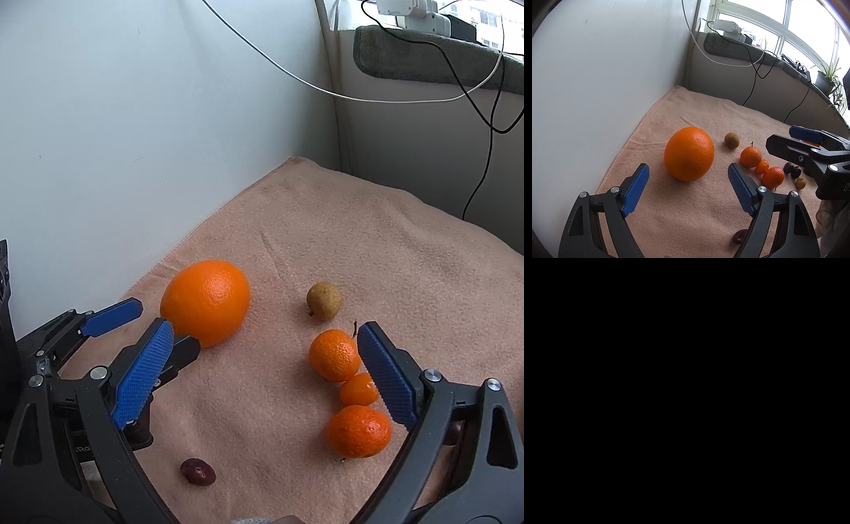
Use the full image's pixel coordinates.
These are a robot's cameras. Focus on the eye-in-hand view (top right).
**how wide would u say the brown longan located at [731, 139] is**
~3.0 cm

**At what distance from the camera does the peach towel located at [710, 111] appear?**
~28.8 cm

